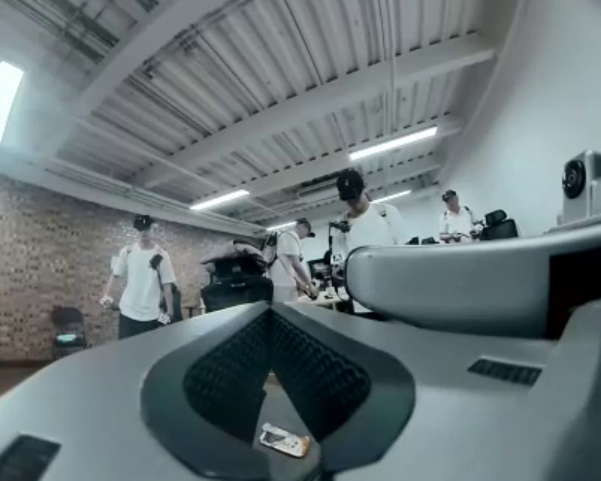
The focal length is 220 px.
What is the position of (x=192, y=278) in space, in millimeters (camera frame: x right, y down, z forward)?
(-2256, 883, 4530)

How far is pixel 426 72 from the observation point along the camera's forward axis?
1954 mm

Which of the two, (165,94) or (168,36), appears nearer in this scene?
(168,36)

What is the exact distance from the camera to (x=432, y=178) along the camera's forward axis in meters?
5.197

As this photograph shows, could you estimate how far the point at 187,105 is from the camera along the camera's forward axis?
6.688 ft

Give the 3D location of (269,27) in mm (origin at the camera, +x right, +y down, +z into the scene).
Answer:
(-213, -1782, 1356)

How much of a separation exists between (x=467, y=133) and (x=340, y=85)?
2.989 m

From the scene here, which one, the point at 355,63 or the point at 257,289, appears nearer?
the point at 257,289

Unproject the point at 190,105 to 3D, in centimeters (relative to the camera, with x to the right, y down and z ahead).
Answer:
(-124.1, -150.1, 204.8)

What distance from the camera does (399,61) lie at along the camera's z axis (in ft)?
6.471

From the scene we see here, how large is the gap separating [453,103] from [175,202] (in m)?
5.297

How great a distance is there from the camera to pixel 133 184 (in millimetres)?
3137

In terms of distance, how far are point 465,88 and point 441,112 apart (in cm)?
65.1

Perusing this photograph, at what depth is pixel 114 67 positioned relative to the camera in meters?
1.022

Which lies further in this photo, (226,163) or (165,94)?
(226,163)

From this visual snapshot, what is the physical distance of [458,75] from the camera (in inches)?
94.14

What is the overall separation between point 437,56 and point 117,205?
5.001 m

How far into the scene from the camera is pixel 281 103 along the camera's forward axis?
233.4cm

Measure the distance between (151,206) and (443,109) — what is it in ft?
18.495

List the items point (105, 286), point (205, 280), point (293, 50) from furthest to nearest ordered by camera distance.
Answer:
point (205, 280)
point (105, 286)
point (293, 50)

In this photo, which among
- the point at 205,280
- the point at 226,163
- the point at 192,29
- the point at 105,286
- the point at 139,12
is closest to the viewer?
the point at 139,12

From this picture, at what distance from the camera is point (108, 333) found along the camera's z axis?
2669mm

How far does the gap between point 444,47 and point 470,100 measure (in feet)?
4.723
